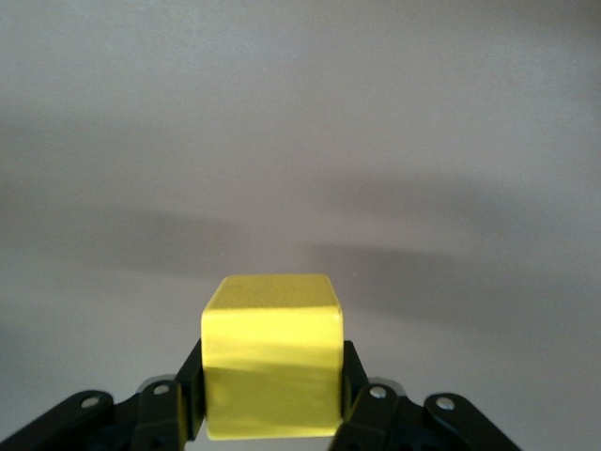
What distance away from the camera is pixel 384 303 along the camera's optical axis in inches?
12.48

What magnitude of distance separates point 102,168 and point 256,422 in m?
0.248

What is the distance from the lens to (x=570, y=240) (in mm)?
290

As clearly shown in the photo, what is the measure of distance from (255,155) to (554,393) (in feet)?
1.145

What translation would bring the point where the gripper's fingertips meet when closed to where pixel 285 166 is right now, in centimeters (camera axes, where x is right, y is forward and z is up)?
(-0.2, 12.0, 10.7)

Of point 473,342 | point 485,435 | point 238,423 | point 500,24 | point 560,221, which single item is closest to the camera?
point 485,435

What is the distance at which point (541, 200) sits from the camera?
11.05 inches

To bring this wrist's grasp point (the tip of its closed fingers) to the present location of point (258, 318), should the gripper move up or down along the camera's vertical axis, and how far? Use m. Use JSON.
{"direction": "up", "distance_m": 0.028}

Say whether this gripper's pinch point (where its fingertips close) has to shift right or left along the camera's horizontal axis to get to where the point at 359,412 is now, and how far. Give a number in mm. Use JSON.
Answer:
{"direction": "right", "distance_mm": 27}

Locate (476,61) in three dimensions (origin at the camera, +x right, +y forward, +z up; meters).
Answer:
(0.122, 0.252, 0.116)

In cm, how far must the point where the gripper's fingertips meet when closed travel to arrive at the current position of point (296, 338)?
4.2

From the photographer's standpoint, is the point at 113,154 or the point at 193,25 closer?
the point at 193,25

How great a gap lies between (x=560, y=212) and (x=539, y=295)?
0.241 ft

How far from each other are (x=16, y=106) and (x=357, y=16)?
0.878ft

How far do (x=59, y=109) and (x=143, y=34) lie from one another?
3.55 inches

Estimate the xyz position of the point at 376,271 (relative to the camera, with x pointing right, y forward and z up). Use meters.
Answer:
(0.062, 0.308, -0.037)

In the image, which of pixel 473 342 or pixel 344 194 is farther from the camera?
pixel 473 342

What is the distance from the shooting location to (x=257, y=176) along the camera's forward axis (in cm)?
28.7

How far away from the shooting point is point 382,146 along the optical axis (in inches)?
10.81

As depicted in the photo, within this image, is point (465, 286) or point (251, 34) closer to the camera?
point (251, 34)

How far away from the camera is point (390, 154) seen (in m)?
0.276

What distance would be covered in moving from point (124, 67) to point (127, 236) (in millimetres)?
135

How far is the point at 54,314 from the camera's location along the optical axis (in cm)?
34.1

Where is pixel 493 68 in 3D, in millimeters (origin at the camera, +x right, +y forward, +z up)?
(134, 253, 112)

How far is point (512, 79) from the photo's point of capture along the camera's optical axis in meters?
0.255

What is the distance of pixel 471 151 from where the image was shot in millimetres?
272

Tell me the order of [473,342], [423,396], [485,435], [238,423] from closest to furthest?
[485,435], [238,423], [473,342], [423,396]
